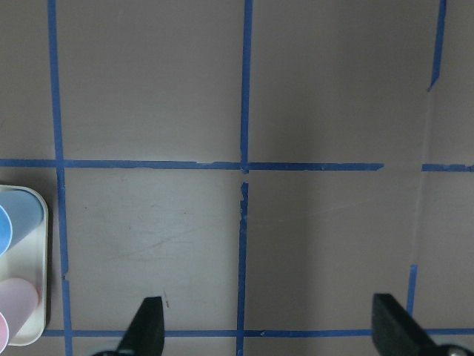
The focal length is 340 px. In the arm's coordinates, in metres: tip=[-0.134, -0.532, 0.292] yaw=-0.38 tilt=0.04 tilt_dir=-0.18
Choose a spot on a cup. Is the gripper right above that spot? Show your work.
Cup: pixel (18, 294)
Spot straight below the gripper: (242, 198)
Gap right in the image ≈ -0.284 m
Gap up in the image ≈ -0.109 m
Image right, in the arm's axes = (cos(yaw), sin(yaw)) = (cos(-0.38), sin(-0.38)) = (0.929, -0.371)
Image up, in the arm's axes = (-sin(yaw), cos(yaw)) = (0.371, 0.929)
Move = gap right · image right + gap up · image up = -0.284 · (0.929, -0.371) + (-0.109) · (0.371, 0.929) = (-0.304, 0.004) m
Target = tip + move = (-0.134, -0.532) + (-0.304, 0.004) = (-0.438, -0.528) m
Distance to move = √((-0.304)² + 0.004²) = 0.304 m
Lined up (within 0.02 m)? 0.304 ≥ 0.02, so no
